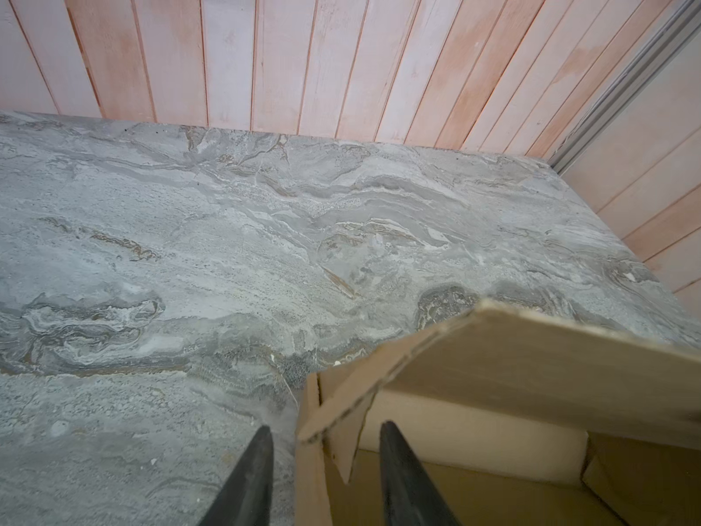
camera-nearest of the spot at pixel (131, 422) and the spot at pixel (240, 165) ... the spot at pixel (131, 422)
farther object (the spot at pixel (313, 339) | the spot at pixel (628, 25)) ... the spot at pixel (628, 25)
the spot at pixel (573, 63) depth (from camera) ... 58.4 cm
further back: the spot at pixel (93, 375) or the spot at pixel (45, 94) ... the spot at pixel (45, 94)
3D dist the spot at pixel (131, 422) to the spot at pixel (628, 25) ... 88.2 cm
